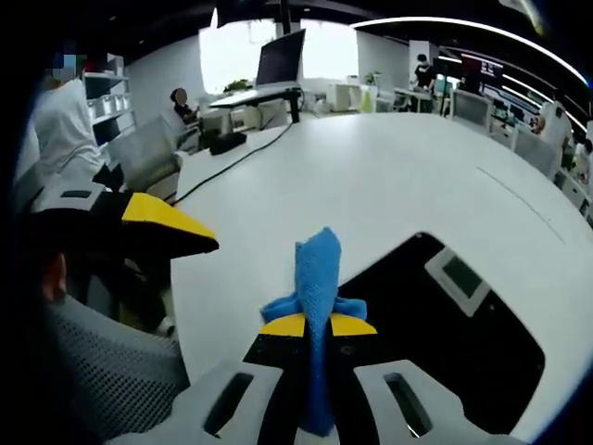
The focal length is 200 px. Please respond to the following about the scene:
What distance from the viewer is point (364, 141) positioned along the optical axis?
1.293ft

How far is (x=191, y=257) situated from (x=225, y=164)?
0.775 ft

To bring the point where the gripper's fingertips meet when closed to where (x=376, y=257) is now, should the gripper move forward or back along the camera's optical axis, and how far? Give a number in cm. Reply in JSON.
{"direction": "forward", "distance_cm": 4.3}

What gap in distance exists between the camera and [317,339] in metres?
0.09

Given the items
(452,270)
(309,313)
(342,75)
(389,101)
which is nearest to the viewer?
(309,313)

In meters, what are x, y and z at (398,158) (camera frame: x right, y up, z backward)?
(0.173, 0.131, -0.325)

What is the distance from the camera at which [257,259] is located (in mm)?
181

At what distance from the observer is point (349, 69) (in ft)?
12.00

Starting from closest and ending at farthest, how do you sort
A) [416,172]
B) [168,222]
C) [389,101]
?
[168,222] < [416,172] < [389,101]

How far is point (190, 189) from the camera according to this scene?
0.982 ft

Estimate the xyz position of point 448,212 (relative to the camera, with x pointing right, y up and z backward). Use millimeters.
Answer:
(184, 19, -207)

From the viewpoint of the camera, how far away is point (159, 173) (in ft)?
3.69

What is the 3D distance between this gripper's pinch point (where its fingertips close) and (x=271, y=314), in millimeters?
36

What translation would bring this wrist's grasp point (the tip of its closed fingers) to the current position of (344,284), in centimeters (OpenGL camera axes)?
(1.8, 1.0, -2.4)

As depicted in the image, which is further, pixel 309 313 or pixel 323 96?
pixel 323 96

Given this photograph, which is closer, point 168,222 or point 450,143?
point 168,222

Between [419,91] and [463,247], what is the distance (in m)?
4.52

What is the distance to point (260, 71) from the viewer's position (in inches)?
26.92

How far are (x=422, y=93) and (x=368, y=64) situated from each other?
72.41 inches

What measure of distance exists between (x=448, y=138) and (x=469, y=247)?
49.7 centimetres

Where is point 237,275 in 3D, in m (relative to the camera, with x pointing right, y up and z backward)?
(-0.064, -0.044, -0.168)

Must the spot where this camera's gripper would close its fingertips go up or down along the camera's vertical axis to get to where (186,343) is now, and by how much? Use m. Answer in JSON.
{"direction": "down", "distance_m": 0.041}

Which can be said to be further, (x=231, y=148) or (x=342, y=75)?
(x=342, y=75)

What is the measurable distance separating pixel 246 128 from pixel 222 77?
4.250 ft

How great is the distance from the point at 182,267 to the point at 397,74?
6.30m

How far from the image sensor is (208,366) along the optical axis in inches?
4.19

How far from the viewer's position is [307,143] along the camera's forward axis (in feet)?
1.30
